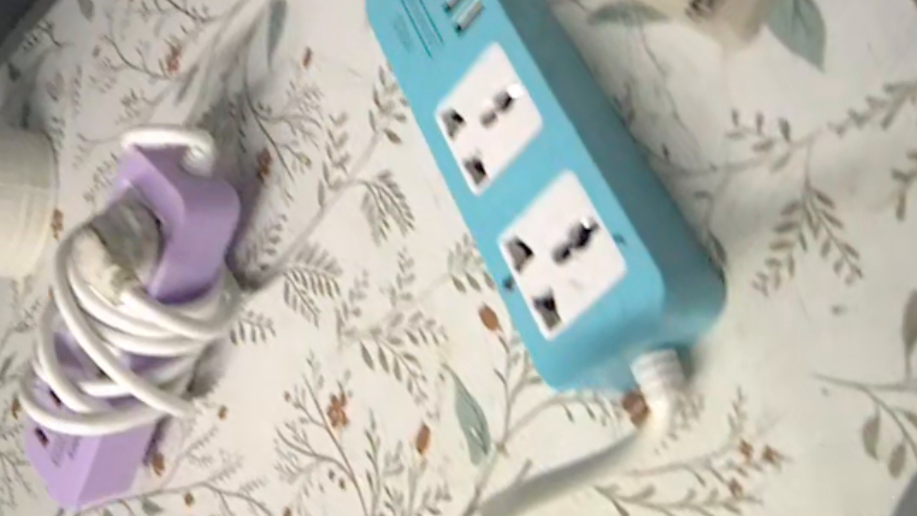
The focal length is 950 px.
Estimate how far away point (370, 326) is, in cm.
37.1
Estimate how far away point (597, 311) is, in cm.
26.2
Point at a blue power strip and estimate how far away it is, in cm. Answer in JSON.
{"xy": [598, 264], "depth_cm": 26.4}
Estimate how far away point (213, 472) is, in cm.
43.3
